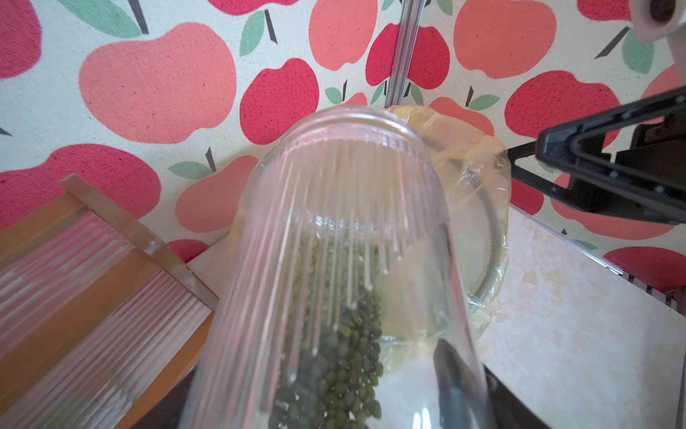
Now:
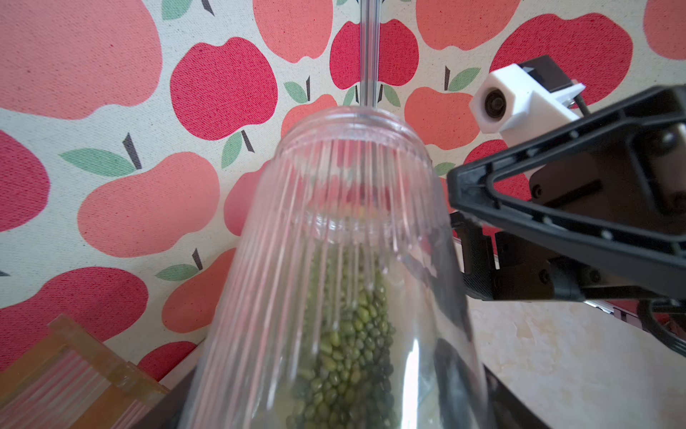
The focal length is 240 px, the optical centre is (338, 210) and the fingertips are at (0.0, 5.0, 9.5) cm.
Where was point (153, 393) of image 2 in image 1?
[177, 266]
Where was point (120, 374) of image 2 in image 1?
[144, 239]
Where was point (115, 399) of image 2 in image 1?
[140, 263]
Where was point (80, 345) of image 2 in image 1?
[100, 207]
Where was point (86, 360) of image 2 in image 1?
[107, 222]
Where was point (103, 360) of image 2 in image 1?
[125, 224]
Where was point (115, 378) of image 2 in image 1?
[139, 243]
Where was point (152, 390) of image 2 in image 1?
[176, 263]
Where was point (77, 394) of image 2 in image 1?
[100, 253]
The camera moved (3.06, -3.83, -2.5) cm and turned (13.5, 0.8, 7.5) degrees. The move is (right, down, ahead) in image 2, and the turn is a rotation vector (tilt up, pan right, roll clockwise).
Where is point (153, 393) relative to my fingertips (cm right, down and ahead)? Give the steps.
Match in image 1: (177, 266)
Lens distortion: small, but non-square pixels can throw off triangulation
Depth by eye ≈ 17.8 cm
Right of the camera ≈ -13.8 cm
Down from the camera ≈ 12.7 cm
From the fingertips = (right, down, depth) - fingertips = (-13.8, 12.7, 17.8) - (0.0, 5.0, 9.5) = (-13.8, 7.7, 8.3) cm
If I closed now, would that point be between the fingertips? no
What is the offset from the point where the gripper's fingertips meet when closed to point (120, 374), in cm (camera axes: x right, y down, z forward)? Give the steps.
Match in image 1: (144, 239)
Lens distortion: small, but non-square pixels can throw off triangulation
Depth by eye ≈ 16.6 cm
Right of the camera ≈ -15.1 cm
Down from the camera ≈ 10.7 cm
From the fingertips = (right, down, depth) - fingertips = (-15.1, 10.7, 16.6) - (0.0, 5.0, 9.5) = (-15.1, 5.7, 7.1) cm
If I closed now, would that point be between the fingertips? no
